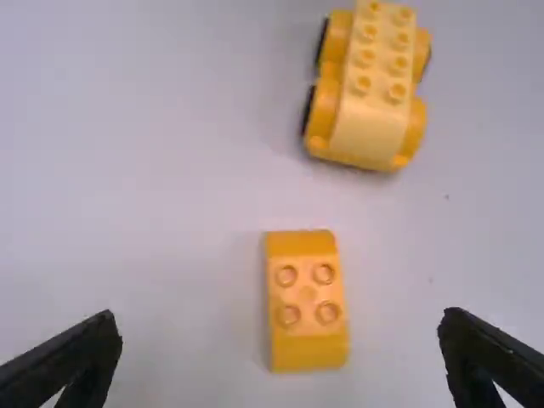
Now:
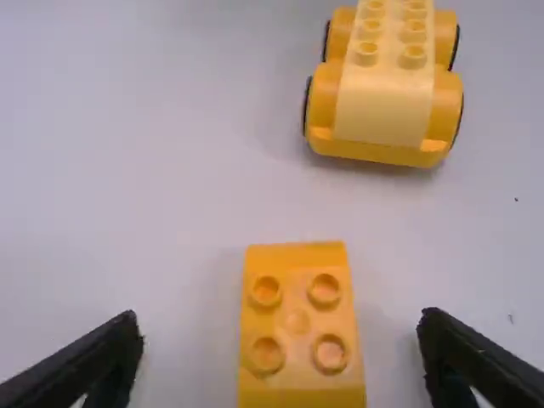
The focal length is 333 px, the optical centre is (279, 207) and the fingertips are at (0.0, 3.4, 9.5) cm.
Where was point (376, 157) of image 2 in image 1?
[357, 163]
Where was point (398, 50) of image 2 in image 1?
[386, 84]
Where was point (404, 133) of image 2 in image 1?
[381, 151]
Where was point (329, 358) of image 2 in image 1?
[327, 316]
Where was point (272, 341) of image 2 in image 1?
[290, 305]
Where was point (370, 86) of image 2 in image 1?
[362, 116]
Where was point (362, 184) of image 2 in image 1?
[343, 180]
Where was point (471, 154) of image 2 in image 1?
[423, 154]
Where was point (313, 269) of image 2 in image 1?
[315, 256]
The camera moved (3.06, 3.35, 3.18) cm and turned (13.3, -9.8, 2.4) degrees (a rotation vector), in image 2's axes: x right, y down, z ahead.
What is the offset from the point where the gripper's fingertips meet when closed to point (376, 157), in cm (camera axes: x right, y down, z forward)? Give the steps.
Same point in image 1: (357, 163)
Lens distortion: small
Without the rotation = (357, 163) rotated by (-13.3, 9.8, -2.4) degrees = (419, 236)
Disparity in y = 236 - 157 = 79 px
Pixels from centre = 236 - 207 = 29 px
Depth = (focal length × move down - pixels from centre × move ahead) / disparity = (333 × 3.35 - 29 × 3.18) / 79 = (1115.55 - 92.22) / 79 = 1023.33 / 79 = 13.0 cm
Right of the camera = (x - centre x) × depth / focal length = (376 - 279) × 13.0 / 333 = 3.8 cm
Down from the camera = (y - centre y) × depth / focal length = (157 - 207) × 13.0 / 333 = -2.0 cm
From the fingertips = (right, down, depth) - fingertips = (3.8, -2.0, 13.0) - (0.0, 3.4, 9.5) = (3.8, -5.4, 3.5) cm
Would the fingertips close on that exact spot? no
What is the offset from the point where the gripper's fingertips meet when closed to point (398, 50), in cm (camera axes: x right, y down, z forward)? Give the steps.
Same point in image 1: (386, 84)
Lens distortion: small
Without the rotation = (386, 84) rotated by (-13.3, 9.8, -2.4) degrees = (441, 155)
Disparity in y = 155 - 50 = 105 px
Pixels from centre = 155 - 207 = -52 px
Depth = (focal length × move down - pixels from centre × move ahead) / disparity = (333 × 3.35 - (-52) × 3.18) / 105 = (1115.55 - (-165.36)) / 105 = 1280.91 / 105 = 12.2 cm
Right of the camera = (x - centre x) × depth / focal length = (398 - 279) × 12.2 / 333 = 4.4 cm
Down from the camera = (y - centre y) × depth / focal length = (50 - 207) × 12.2 / 333 = -5.8 cm
From the fingertips = (right, down, depth) - fingertips = (4.4, -5.8, 12.2) - (0.0, 3.4, 9.5) = (4.4, -9.2, 2.7) cm
Would the fingertips close on that exact spot? no
